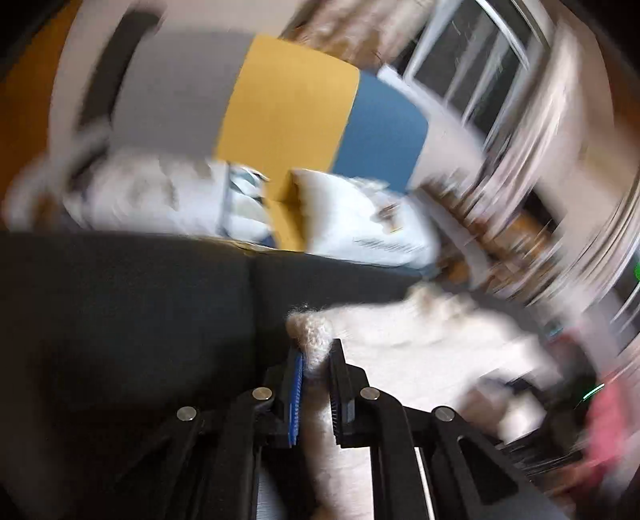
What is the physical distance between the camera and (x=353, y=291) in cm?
26.1

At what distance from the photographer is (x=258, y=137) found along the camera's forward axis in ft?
2.094

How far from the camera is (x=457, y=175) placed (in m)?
1.121

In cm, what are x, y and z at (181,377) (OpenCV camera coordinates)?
(-8.8, 6.5, 13.7)

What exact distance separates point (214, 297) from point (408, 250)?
26.57 inches

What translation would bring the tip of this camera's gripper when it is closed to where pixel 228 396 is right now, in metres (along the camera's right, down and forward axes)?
(-0.057, 0.042, 0.012)

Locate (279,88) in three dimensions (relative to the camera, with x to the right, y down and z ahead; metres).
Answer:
(-0.104, -0.564, 0.559)

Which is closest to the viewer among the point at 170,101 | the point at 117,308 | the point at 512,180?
the point at 117,308

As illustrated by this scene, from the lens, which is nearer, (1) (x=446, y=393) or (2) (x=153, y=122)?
(1) (x=446, y=393)

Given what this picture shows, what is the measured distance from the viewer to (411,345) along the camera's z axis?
0.203 metres

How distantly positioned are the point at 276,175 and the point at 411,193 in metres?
0.556

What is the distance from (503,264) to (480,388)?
142.1 centimetres

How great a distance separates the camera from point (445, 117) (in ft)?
3.324

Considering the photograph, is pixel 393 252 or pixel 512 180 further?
pixel 512 180

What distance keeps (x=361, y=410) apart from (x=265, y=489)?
0.095 metres

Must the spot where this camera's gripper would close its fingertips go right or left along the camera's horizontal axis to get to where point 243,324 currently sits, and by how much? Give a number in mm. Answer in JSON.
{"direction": "left", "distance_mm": 57}

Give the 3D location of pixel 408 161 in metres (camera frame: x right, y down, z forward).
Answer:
(0.372, -0.470, 0.845)

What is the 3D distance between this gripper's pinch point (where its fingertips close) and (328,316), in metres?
0.063

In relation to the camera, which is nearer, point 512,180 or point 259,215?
point 259,215

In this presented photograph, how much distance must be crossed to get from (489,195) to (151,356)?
1645 millimetres

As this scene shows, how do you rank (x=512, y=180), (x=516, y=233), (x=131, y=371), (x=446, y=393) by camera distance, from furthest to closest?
(x=516, y=233)
(x=512, y=180)
(x=446, y=393)
(x=131, y=371)

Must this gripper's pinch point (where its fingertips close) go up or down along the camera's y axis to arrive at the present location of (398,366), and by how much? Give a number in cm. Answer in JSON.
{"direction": "down", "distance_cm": 3.3}

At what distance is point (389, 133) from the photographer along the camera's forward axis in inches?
29.69

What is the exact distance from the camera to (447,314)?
0.899ft

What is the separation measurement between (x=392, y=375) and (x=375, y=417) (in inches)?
4.41

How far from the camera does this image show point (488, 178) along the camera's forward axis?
1161 mm

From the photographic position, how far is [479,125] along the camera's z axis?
114.5cm
